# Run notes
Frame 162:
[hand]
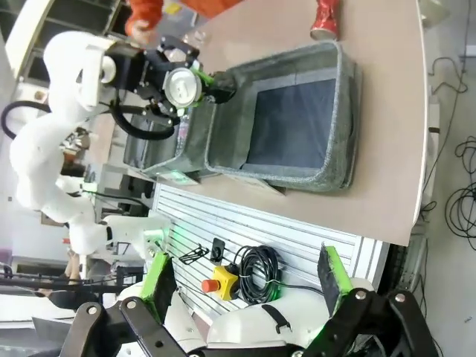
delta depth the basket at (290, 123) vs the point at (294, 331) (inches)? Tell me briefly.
Something like 2.9 inches.
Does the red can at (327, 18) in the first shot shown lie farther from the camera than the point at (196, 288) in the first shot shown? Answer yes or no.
no
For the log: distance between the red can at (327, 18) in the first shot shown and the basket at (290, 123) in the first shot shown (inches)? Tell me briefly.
About 8.5 inches apart.
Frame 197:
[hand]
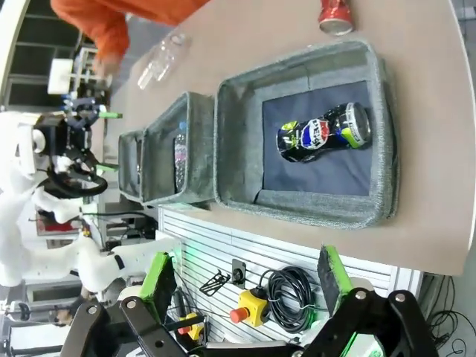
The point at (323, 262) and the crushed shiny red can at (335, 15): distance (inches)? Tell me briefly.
roughly 13.8 inches
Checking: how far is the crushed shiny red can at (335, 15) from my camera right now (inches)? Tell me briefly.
Close to 12.5 inches.
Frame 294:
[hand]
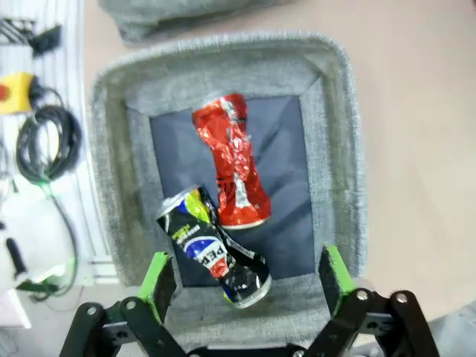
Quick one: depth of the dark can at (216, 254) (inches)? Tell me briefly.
Roughly 9.9 inches.
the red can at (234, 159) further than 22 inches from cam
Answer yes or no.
no
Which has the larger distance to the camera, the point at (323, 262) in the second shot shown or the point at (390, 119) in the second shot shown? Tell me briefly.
The point at (390, 119) in the second shot shown, it's more distant.
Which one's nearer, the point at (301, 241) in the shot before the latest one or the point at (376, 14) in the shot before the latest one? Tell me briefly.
The point at (376, 14) in the shot before the latest one, I think.
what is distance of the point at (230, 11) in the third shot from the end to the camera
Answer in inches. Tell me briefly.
Roughly 29.3 inches from the viewpoint.
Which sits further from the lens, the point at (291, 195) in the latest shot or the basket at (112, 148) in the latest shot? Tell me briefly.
the point at (291, 195) in the latest shot
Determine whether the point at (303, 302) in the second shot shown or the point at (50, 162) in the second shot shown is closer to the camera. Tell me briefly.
It looks like the point at (50, 162) in the second shot shown is nearer.
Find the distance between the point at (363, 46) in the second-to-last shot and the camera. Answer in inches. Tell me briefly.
It's about 10.4 inches away.
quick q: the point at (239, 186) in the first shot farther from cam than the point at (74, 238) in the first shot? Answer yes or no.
no
